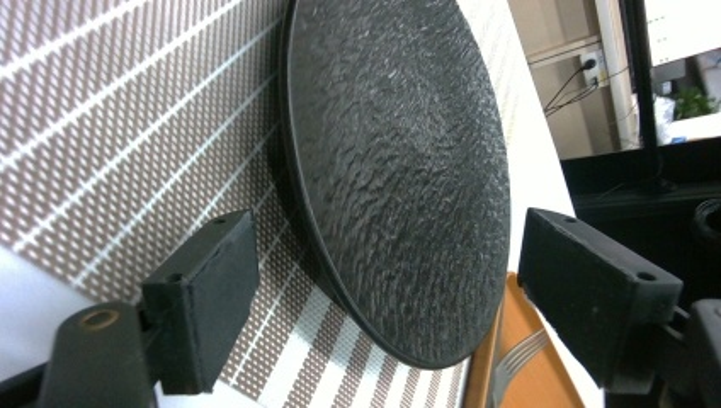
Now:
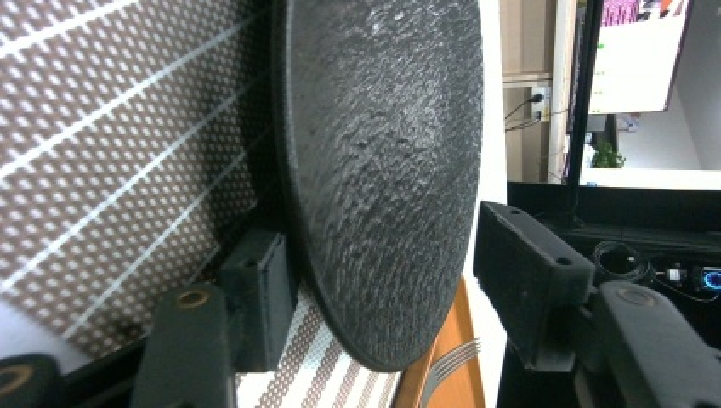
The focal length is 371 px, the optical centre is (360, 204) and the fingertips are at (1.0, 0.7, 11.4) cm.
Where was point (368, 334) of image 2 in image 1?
[410, 339]
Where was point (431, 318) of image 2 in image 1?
[478, 318]
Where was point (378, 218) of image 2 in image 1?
[409, 238]
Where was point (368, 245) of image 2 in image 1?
[400, 267]
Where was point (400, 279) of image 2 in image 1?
[440, 289]
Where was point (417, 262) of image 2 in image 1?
[456, 270]
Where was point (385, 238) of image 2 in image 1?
[418, 257]
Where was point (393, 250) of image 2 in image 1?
[428, 265]
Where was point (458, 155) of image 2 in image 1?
[482, 164]
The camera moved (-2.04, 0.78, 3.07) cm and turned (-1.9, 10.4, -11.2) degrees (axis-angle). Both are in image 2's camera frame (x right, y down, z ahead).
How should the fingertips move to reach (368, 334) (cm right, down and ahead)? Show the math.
Same point in image 1: (410, 339)
Lens distortion: small
Without the rotation = (410, 339) rotated by (1.9, -10.4, 11.2) degrees = (317, 326)
Shift in x = 317 - 368 = -51 px
Pixels from centre = 317 - 360 = -43 px
Depth = (focal length · move right - pixels from centre · move ahead) / shift = (371 · (-2.04) - (-43) · 3.07) / (-51) = (-756.84 - (-132.01)) / (-51) = -624.83 / (-51) = 12.3 cm
Right of the camera = (x - centre x) · depth / focal length = (368 - 360) · 12.3 / 371 = 0.3 cm
Down from the camera = (y - centre y) · depth / focal length = (334 - 204) · 12.3 / 371 = 4.3 cm
From the fingertips = (right, down, depth) - fingertips = (0.3, 4.3, 12.3) - (1.0, 0.7, 11.4) = (-0.7, 3.6, 0.9) cm
Would the fingertips close on that exact spot? no
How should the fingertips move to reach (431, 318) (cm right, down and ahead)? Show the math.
Same point in image 1: (478, 318)
Lens distortion: small
Without the rotation = (478, 318) rotated by (1.9, -10.4, 11.2) degrees = (385, 314)
Shift in x = 385 - 431 = -46 px
Pixels from centre = 385 - 360 = 25 px
Depth = (focal length · move right - pixels from centre · move ahead) / shift = (371 · (-2.04) - 25 · 3.07) / (-46) = (-756.84 - 76.75) / (-46) = -833.59 / (-46) = 18.1 cm
Right of the camera = (x - centre x) · depth / focal length = (431 - 360) · 18.1 / 371 = 3.5 cm
Down from the camera = (y - centre y) · depth / focal length = (318 - 204) · 18.1 / 371 = 5.6 cm
From the fingertips = (right, down, depth) - fingertips = (3.5, 5.6, 18.1) - (1.0, 0.7, 11.4) = (2.5, 4.9, 6.7) cm
Would the fingertips close on that exact spot? no
